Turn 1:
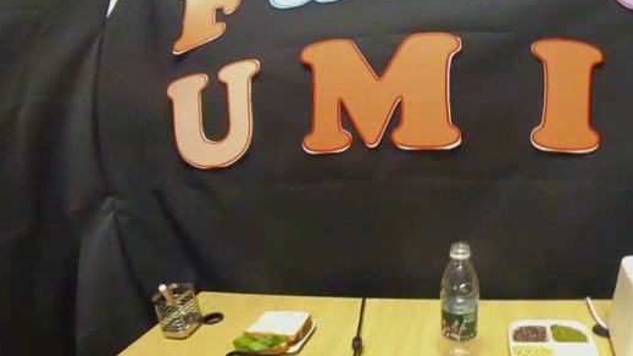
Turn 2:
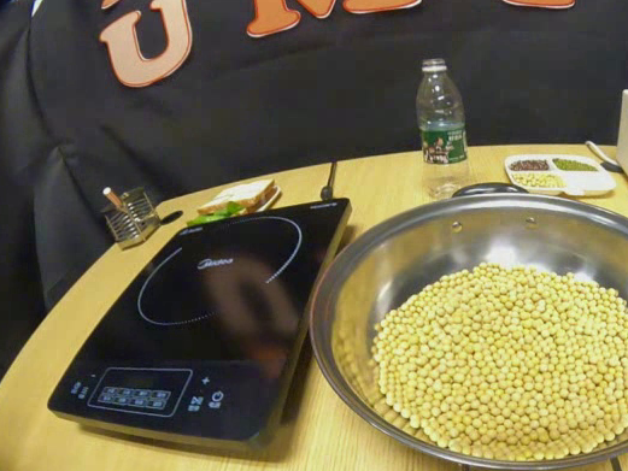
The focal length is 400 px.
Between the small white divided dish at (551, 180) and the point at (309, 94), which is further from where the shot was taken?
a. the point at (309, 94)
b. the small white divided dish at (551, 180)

a.

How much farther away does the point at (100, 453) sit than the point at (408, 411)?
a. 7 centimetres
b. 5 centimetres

b.

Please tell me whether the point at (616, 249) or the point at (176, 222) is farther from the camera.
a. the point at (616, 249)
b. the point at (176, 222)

b.

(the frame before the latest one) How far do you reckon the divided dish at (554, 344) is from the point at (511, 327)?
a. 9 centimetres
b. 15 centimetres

a.

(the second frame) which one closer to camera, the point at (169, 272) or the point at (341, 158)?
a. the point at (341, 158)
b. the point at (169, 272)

b.

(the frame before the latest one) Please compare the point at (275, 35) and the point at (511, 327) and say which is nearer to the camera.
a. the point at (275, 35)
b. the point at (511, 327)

b.

